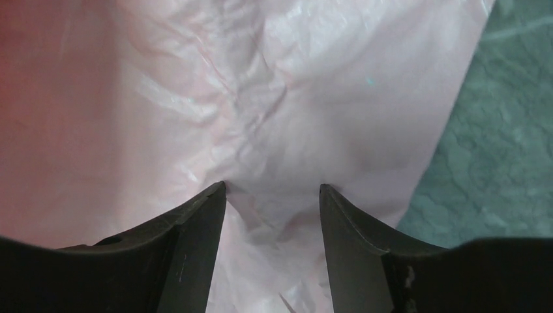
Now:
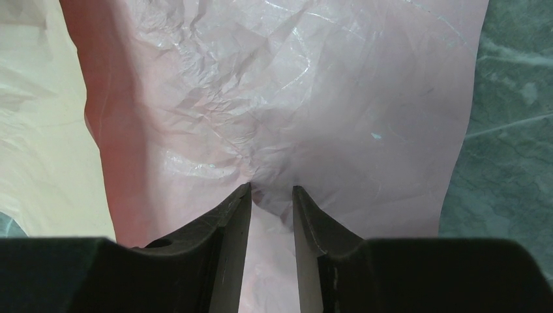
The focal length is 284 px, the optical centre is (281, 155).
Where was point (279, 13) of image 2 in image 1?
out of view
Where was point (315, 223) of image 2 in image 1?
on the gripper
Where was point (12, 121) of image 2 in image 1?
out of view
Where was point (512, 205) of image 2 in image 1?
[476, 136]
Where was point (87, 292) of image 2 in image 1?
on the gripper
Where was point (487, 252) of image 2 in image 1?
on the gripper
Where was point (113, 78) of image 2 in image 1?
out of view
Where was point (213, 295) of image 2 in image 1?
on the gripper
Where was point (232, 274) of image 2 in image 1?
on the gripper
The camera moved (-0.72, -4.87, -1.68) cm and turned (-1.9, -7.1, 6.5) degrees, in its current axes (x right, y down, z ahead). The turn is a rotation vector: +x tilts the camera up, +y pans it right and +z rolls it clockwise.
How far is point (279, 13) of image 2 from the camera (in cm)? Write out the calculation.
Match in image 1: out of view, so can't triangulate
Depth by eye ~ 11.2 cm
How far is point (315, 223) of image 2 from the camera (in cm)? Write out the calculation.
Match in image 1: it moves with the camera, so can't triangulate
Depth by eye ~ 9.1 cm
